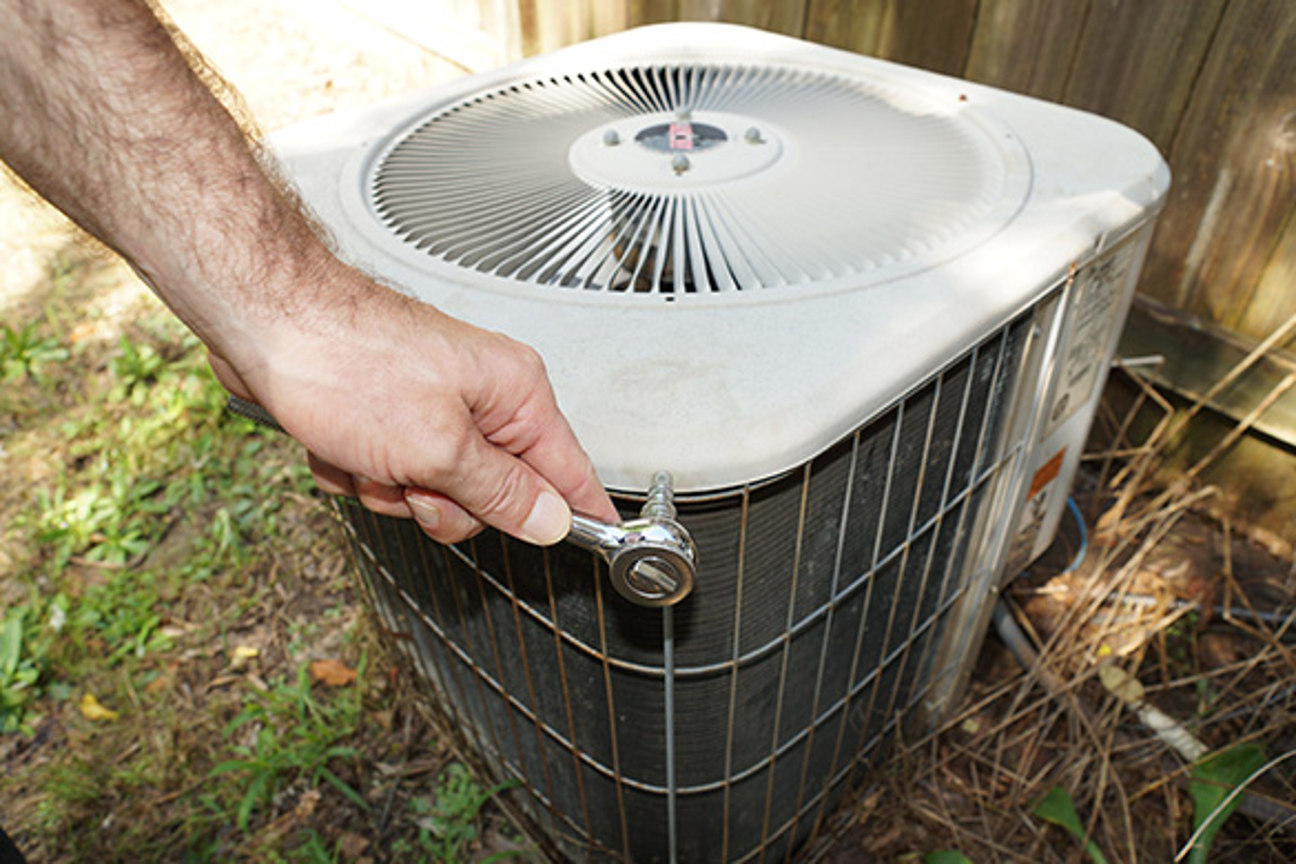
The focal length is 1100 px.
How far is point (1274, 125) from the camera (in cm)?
99.5
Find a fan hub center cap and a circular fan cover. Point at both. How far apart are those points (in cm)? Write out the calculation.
Fan hub center cap: at (676, 151), depth ≈ 80.1 cm
Circular fan cover: at (690, 180), depth ≈ 76.7 cm
Difference across the image ≈ 3.0 cm
Depth difference = 80.1 - 76.7 = 3.4 cm
Total distance = sqrt(difference across the image^2 + depth difference^2) = sqrt(3.0^2 + 3.4^2) = 4.5 cm
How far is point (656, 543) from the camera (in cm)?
53.8
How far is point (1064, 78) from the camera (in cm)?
111.2
